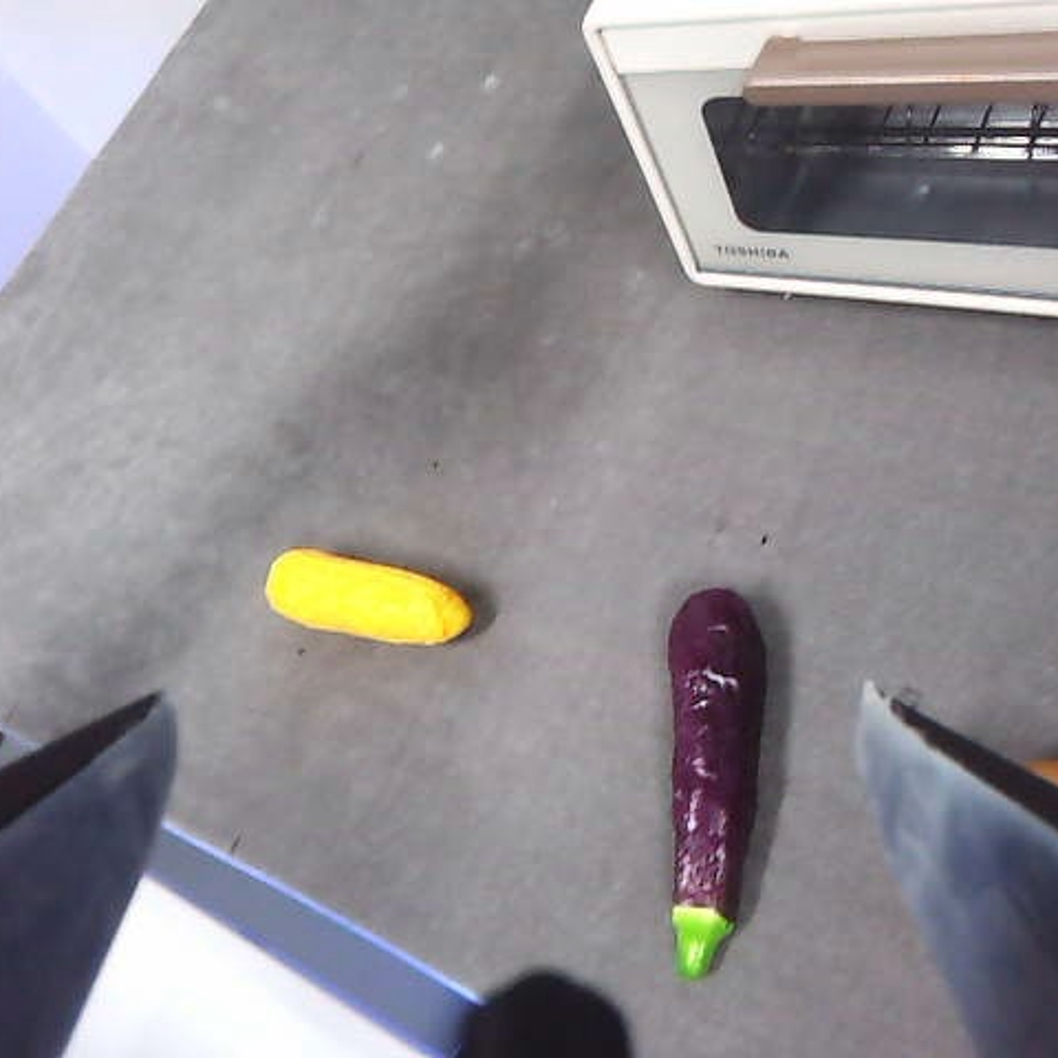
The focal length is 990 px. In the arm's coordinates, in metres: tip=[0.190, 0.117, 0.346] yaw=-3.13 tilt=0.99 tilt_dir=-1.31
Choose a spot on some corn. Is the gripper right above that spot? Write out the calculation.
Corn: at (364, 598)
Going straight down, the gripper lands at: (819, 1021)
Offset right in the image ~ -0.205 m
Offset up in the image ~ 0.207 m
Image right, in the arm's axes = (cos(yaw), sin(yaw)) = (cos(-3.13), sin(-3.13)) = (-1.000, -0.012)
Image up, in the arm's axes = (-sin(yaw), cos(yaw)) = (0.012, -1.000)
Move = offset right * image right + offset up * image up = -0.205 * (-1.000, -0.012) + 0.207 * (0.012, -1.000) = (0.207, -0.205) m
New position = tip + move = (0.190, 0.117) + (0.207, -0.205) = (0.397, -0.088) m
Length of the move = sqrt(0.207**2 + (-0.205)**2) = 0.291 m
Lined up (within 0.02 m)? 0.291 >= 0.02, so no
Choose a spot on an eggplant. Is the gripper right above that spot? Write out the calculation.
Eggplant: at (713, 739)
Going straight down, the gripper lands at: (819, 1021)
Offset right in the image ~ -0.024 m
Offset up in the image ~ 0.105 m
Image right, in the arm's axes = (cos(yaw), sin(yaw)) = (cos(-3.13), sin(-3.13)) = (-1.000, -0.012)
Image up, in the arm's axes = (-sin(yaw), cos(yaw)) = (0.012, -1.000)
Move = offset right * image right + offset up * image up = -0.024 * (-1.000, -0.012) + 0.105 * (0.012, -1.000) = (0.025, -0.105) m
New position = tip + move = (0.190, 0.117) + (0.025, -0.105) = (0.215, 0.012) m
Length of the move = sqrt(0.025**2 + (-0.105)**2) = 0.108 m
Lined up (within 0.02 m)? 0.108 >= 0.02, so no
